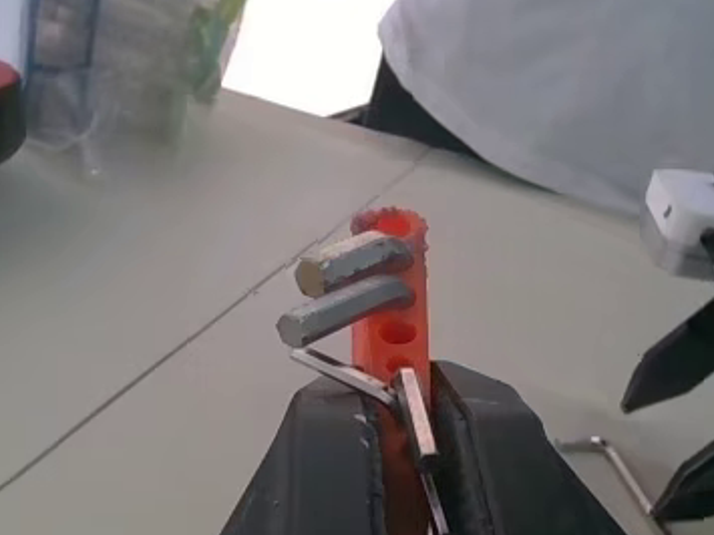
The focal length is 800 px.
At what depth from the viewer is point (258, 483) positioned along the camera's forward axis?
0.071m

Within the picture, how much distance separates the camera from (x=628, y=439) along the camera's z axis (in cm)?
37.6

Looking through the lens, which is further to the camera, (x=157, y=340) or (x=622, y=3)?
(x=622, y=3)

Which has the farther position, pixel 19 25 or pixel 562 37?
pixel 562 37

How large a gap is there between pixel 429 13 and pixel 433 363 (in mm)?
680

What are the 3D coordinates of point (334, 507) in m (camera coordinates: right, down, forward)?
(-0.002, 0.020, 0.065)

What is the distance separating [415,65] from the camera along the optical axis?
0.747 meters

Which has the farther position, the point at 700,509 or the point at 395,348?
the point at 700,509

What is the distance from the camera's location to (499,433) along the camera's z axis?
7.5cm

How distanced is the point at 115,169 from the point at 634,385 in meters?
0.370

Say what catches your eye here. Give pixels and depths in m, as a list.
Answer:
- holder [399, 332]: 0.096 m
- white shirt [622, 5]: 0.658 m

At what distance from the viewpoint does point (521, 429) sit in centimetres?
7.7

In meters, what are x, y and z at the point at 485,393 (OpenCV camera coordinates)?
(0.013, 0.013, 0.083)

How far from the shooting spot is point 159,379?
353 millimetres

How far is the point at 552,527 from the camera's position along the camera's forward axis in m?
0.065

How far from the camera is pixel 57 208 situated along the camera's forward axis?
1.597 ft

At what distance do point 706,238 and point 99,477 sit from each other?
0.784 ft
